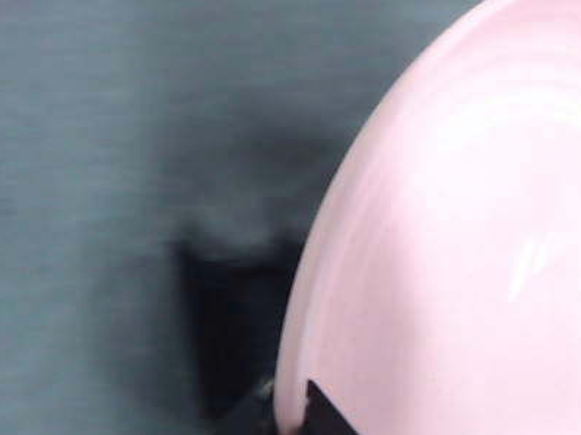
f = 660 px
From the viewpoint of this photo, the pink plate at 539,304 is 191mm away.
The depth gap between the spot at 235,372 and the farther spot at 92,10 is 106mm.
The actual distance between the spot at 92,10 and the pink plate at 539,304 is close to 498mm.
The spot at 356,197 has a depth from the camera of 135mm.
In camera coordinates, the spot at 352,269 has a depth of 147mm.
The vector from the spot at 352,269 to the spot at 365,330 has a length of 15mm.
